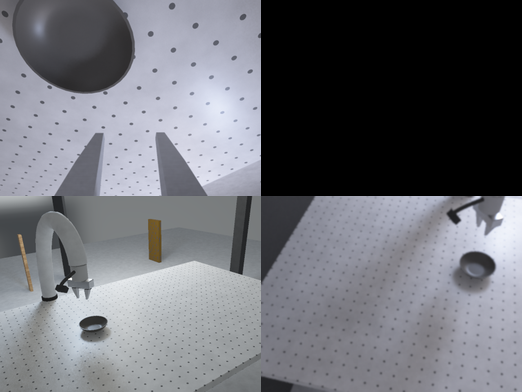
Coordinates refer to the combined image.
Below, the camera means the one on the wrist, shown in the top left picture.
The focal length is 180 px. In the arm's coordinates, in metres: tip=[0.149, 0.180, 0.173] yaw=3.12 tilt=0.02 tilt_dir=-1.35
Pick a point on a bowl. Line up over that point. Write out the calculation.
Bowl: at (74, 42)
Where the gripper would land: (129, 56)
Error right in the image ~ -0.068 m
Error up in the image ~ 0.023 m
Image right, in the arm's axes = (cos(yaw), sin(yaw)) = (cos(3.12), sin(3.12)) = (-1.000, 0.022)
Image up, in the arm's axes = (-sin(yaw), cos(yaw)) = (-0.022, -1.000)
Move = error right * image right + error up * image up = -0.068 * (-1.000, 0.022) + 0.023 * (-0.022, -1.000) = (0.067, -0.024) m
Target = tip + move = (0.149, 0.180) + (0.067, -0.024) = (0.216, 0.156) m
Distance to move = sqrt(0.067**2 + (-0.024)**2) = 0.071 m
Lined up before moving (within 0.02 m)? 0.071 >= 0.02, so no
